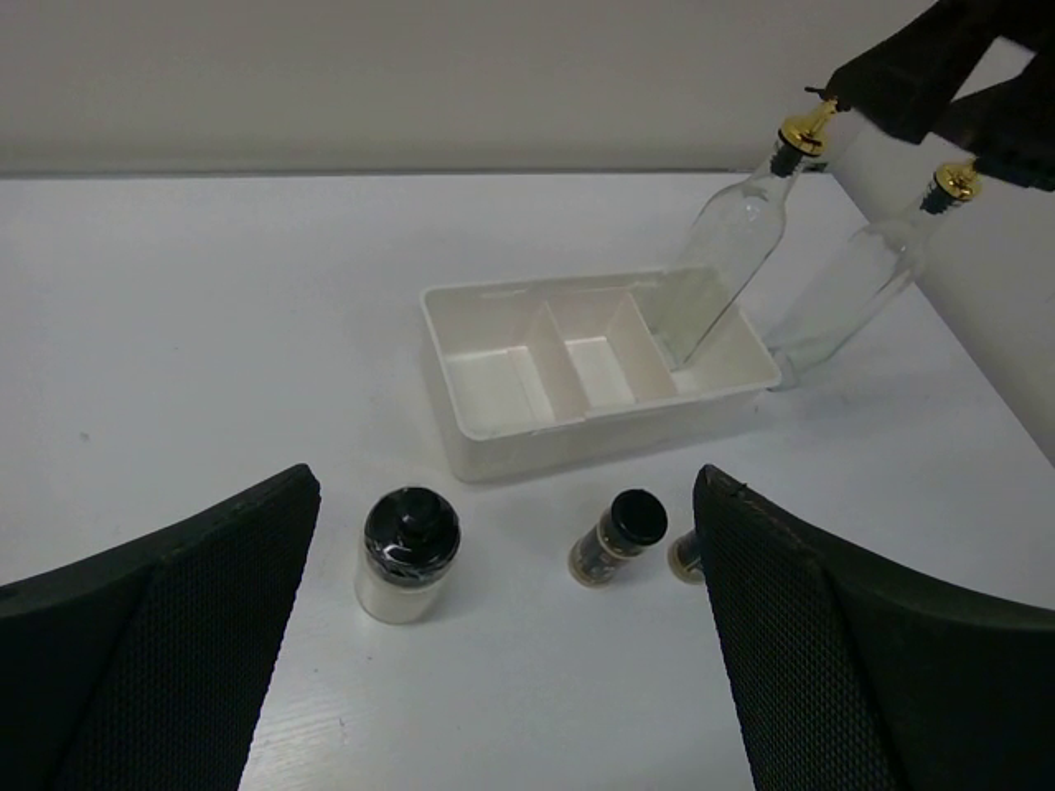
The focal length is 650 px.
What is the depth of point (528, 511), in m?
0.536
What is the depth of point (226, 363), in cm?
53.7
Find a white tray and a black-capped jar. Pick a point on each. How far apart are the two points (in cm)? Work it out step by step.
White tray: at (548, 374), depth ≈ 58.8 cm
Black-capped jar: at (632, 526), depth ≈ 43.3 cm
Gap across the image ≈ 11.9 cm
Depth gap = 58.8 - 43.3 = 15.5 cm
Distance = √(gap across the image² + depth gap²) = √(11.9² + 15.5²) = 19.5 cm
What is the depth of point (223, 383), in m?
0.527
